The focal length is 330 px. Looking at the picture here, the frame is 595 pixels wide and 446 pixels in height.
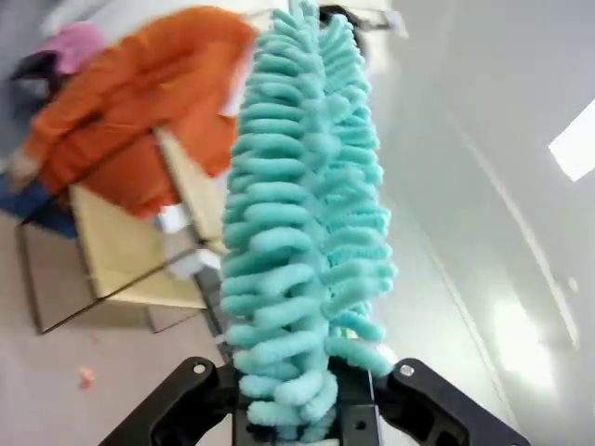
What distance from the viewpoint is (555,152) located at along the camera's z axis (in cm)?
152.3

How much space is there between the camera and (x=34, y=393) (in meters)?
0.32

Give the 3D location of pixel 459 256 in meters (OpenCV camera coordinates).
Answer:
(1.454, 0.167, 2.902)

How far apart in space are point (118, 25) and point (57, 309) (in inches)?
96.62

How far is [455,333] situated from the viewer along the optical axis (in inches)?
126.68

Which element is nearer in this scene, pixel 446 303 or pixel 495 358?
pixel 495 358

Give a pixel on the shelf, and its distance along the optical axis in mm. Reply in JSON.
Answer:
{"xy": [112, 242], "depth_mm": 478}

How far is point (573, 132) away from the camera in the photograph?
4.439 feet

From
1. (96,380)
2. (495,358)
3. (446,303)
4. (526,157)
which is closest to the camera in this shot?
(96,380)

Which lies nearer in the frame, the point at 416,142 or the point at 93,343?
the point at 93,343

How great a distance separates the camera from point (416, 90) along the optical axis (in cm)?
254.7

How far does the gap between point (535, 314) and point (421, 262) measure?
5.058 ft

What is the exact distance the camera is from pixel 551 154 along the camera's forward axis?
1.57 meters

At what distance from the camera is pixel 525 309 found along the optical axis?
2188 mm

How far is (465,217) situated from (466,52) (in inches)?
53.59

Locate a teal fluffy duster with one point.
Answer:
[303, 213]

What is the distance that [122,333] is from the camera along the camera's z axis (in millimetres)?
635

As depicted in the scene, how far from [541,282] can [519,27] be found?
5.572 feet

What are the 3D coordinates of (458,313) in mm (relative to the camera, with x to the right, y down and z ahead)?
(1654, 797, 3267)
